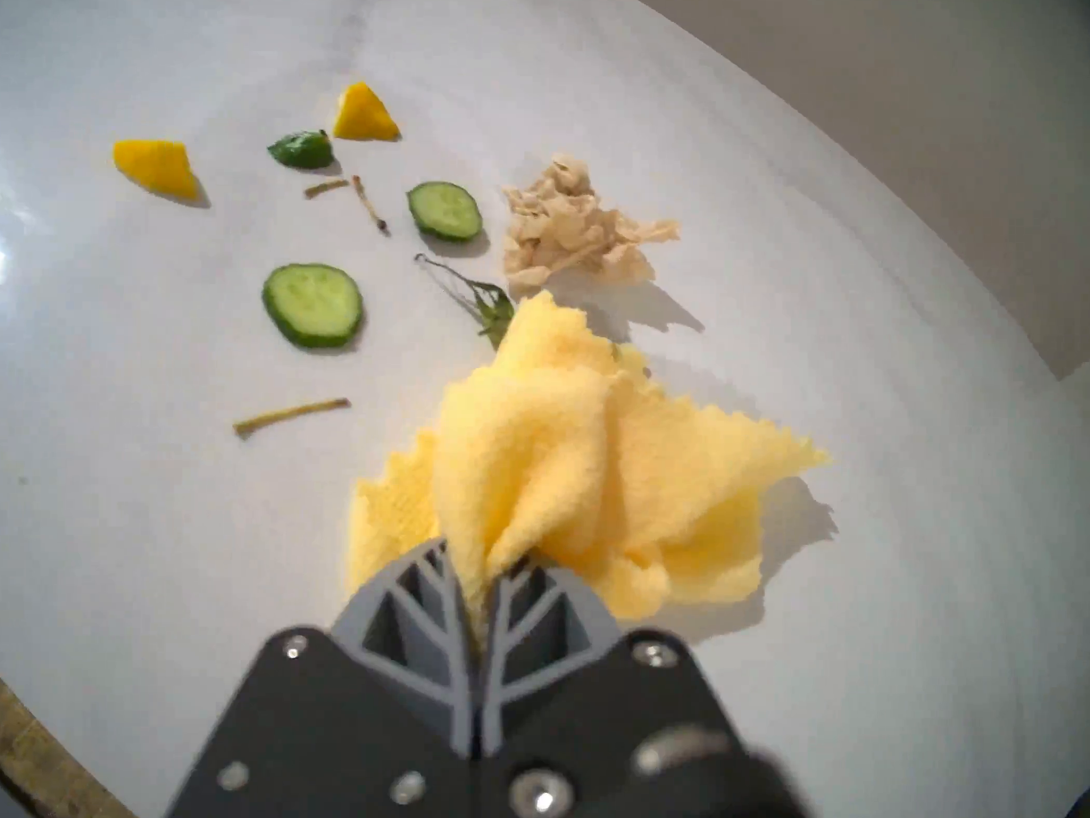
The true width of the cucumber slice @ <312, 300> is 0.03 meters.
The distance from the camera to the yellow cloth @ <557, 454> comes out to 0.10 meters.
